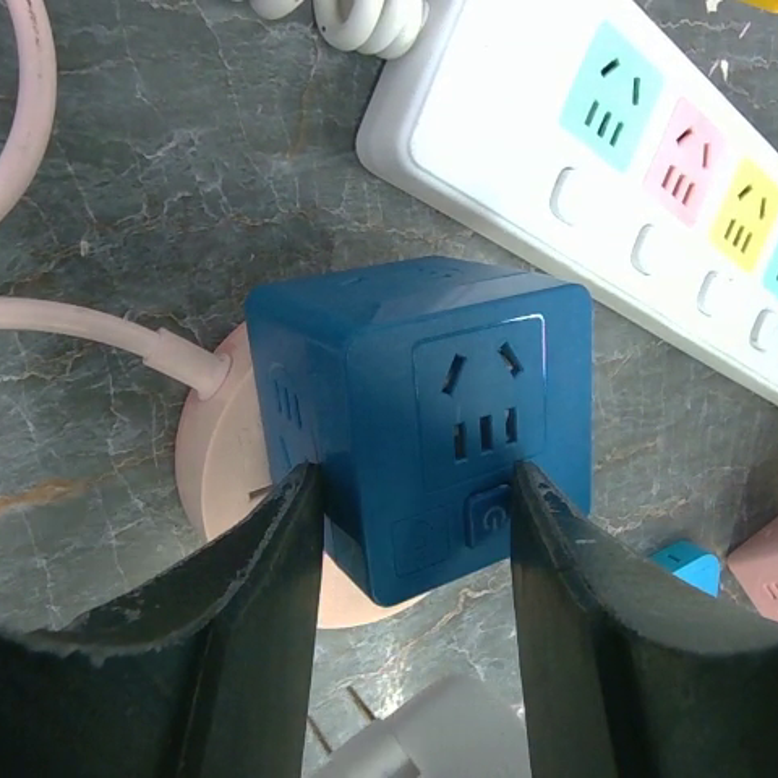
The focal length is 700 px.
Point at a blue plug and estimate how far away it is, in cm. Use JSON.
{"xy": [420, 355], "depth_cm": 13.0}
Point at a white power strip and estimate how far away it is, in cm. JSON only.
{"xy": [548, 125], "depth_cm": 20.0}
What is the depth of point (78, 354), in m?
0.179
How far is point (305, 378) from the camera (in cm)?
14.0
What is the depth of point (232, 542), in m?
0.100
